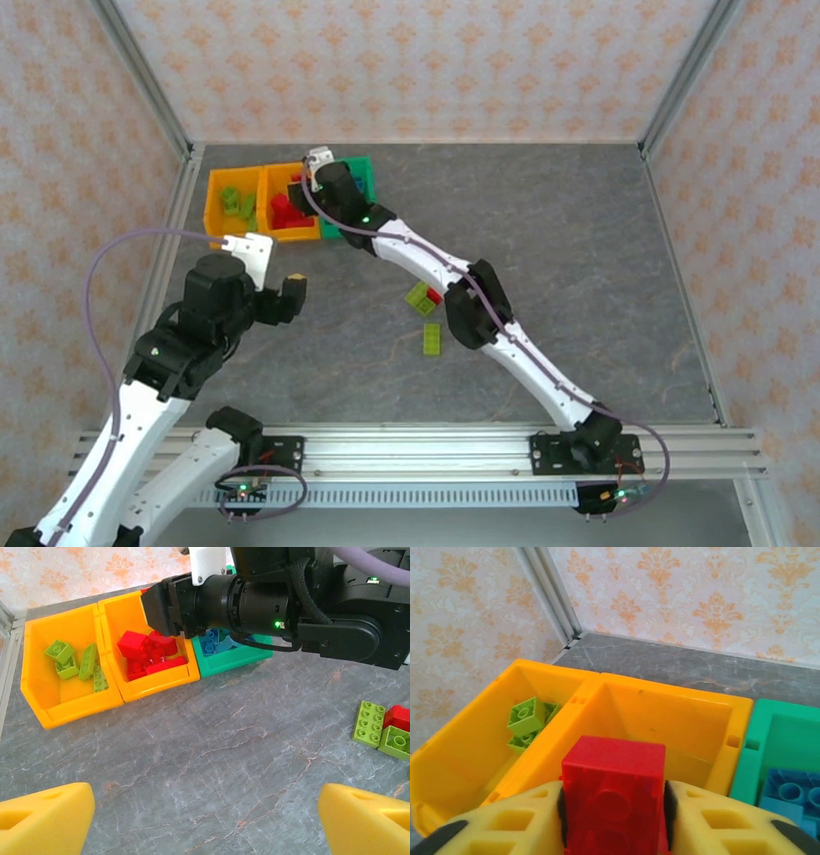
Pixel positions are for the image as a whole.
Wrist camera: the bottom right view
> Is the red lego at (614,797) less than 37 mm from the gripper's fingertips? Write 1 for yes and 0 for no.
1
